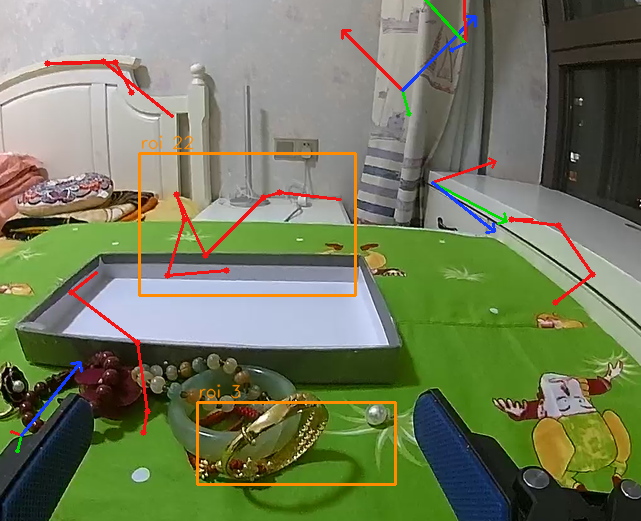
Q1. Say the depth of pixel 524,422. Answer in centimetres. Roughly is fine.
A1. 23 centimeters.

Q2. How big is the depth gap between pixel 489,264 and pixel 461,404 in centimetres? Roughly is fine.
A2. 27 centimeters.

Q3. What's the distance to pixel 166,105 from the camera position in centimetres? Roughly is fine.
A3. 139 centimeters.

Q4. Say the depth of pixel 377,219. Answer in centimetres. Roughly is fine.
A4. 125 centimeters.

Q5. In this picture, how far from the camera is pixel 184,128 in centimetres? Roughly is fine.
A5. 145 centimeters.

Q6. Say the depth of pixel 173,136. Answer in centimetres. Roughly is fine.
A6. 144 centimeters.

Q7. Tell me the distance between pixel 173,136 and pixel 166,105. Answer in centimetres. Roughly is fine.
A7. 13 centimeters.

